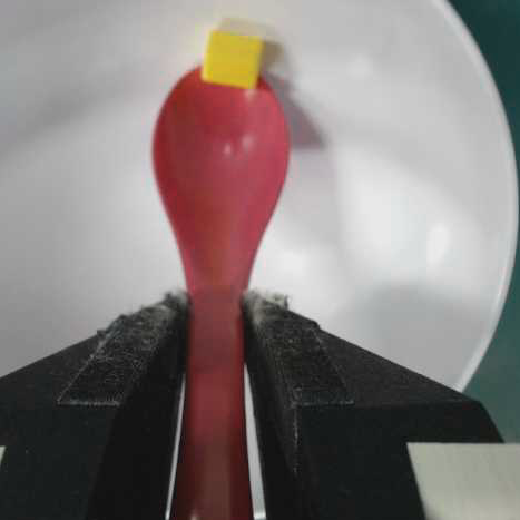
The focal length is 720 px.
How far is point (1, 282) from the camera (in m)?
0.205
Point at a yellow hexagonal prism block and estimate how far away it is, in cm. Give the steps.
Location: (233, 58)
Endpoints: (228, 85), (237, 35)
Apparent size = sqrt((237 - 228)^2 + (85 - 35)^2) = 51 px
True size ≈ 1.4 cm
Distance from the camera = focal length * true size / apparent size = 720 * 1.4 / 51 = 19.8 cm
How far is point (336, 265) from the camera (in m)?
0.220
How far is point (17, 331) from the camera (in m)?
0.205
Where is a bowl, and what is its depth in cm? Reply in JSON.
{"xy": [398, 200], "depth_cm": 20.3}
